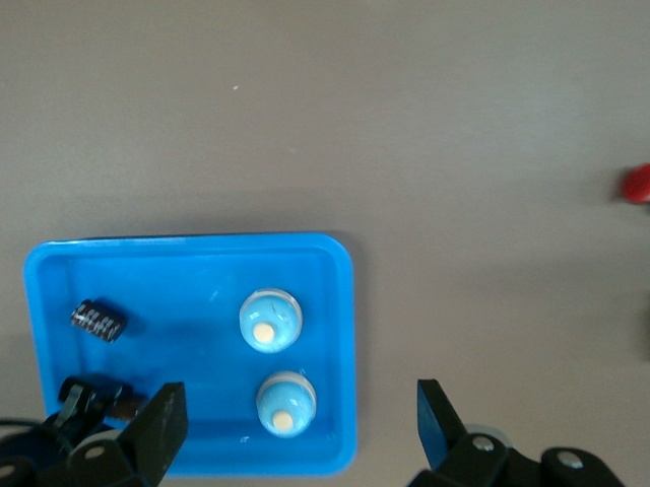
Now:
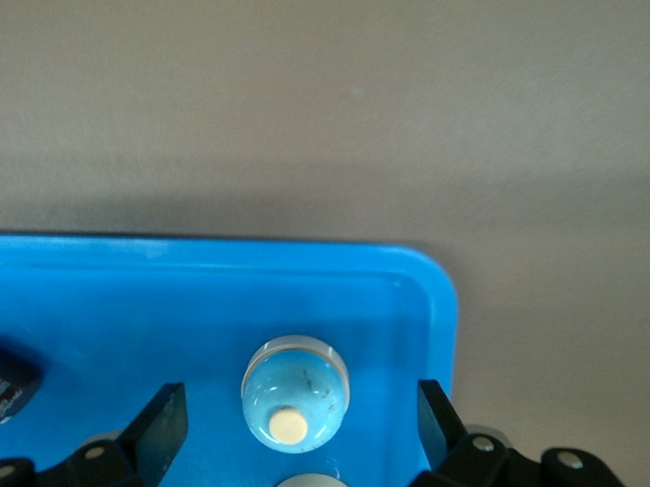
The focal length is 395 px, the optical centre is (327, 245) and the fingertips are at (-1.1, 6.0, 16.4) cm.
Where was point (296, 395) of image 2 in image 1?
[268, 316]
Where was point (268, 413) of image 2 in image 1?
[253, 325]
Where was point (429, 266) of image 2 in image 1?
[335, 243]
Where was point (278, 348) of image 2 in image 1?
[259, 295]
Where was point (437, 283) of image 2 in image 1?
[339, 253]
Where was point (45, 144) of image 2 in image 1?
[125, 189]
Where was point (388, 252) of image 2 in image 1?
[313, 237]
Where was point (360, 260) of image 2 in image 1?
[297, 241]
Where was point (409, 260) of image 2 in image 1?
[325, 241]
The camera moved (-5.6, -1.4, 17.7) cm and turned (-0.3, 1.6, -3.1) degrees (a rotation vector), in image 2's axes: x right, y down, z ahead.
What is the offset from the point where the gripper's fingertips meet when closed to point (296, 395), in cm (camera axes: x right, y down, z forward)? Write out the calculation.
Match in image 1: (268, 316)
Lens distortion: small
Corrected for the turn = (268, 316) rotated by (0.3, -1.6, 3.1) degrees = (253, 311)
Disparity in y = 311 − 395 = -84 px
Pixels from centre = 311 − 245 = 66 px
Depth = (focal length × move down − pixels from centre × move ahead) / disparity = (395 × (-1.4) − 66 × 17.7) / (-84) = (-553 − 1168.2) / (-84) = -1721.2 / (-84) = 20.5 cm
Right of the camera = (x − centre x) × depth / focal length = (296 − 327) × 20.5 / 395 = -1.6 cm
Down from the camera = (y − centre y) × depth / focal length = (395 − 245) × 20.5 / 395 = 7.8 cm
From the fingertips = (right, down, depth) − fingertips = (-1.6, 7.8, 20.5) − (-1.1, 6.0, 16.4) = (-0.5, 1.8, 4.1) cm
Between the fingers? no
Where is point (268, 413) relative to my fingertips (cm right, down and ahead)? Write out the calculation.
Match in image 1: (253, 325)
Lens distortion: small
Corrected for the turn = (253, 325) rotated by (0.3, -1.6, 3.1) degrees = (237, 319)
Disparity in y = 319 − 413 = -94 px
Pixels from centre = 319 − 245 = 74 px
Depth = (focal length × move down − pixels from centre × move ahead) / disparity = (395 × (-1.4) − 74 × 17.7) / (-94) = (-553 − 1309.8) / (-94) = -1862.8 / (-94) = 19.8 cm
Right of the camera = (x − centre x) × depth / focal length = (268 − 327) × 19.8 / 395 = -3.0 cm
Down from the camera = (y − centre y) × depth / focal length = (413 − 245) × 19.8 / 395 = 8.4 cm
From the fingertips = (right, down, depth) − fingertips = (-3.0, 8.4, 19.8) − (-1.1, 6.0, 16.4) = (-1.9, 2.4, 3.4) cm
Between the fingers? no
